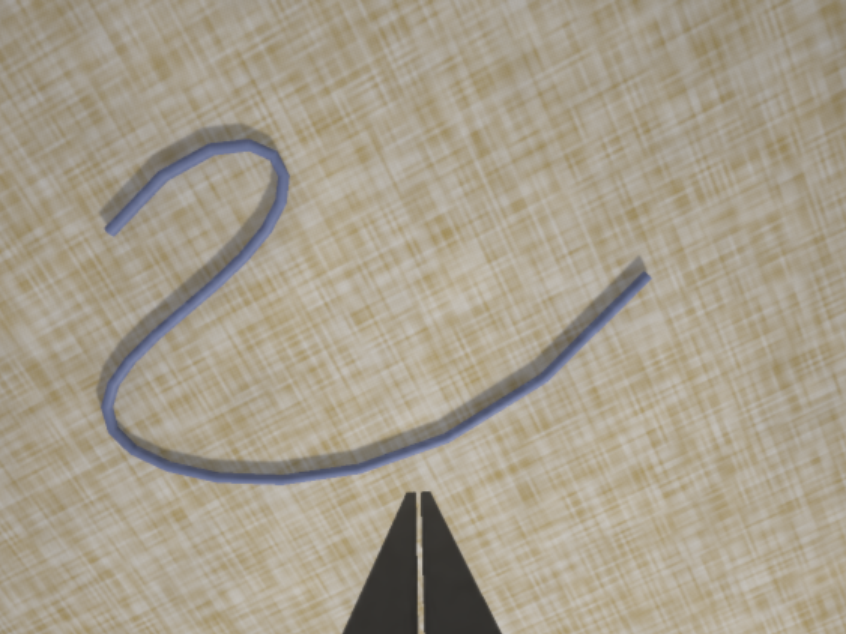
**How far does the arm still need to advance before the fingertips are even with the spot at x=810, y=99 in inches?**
3.9 in in the pointing direction.

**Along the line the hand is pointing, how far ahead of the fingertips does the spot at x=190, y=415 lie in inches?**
About 4.0 in along the axis.

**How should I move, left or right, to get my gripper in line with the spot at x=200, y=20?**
Left!

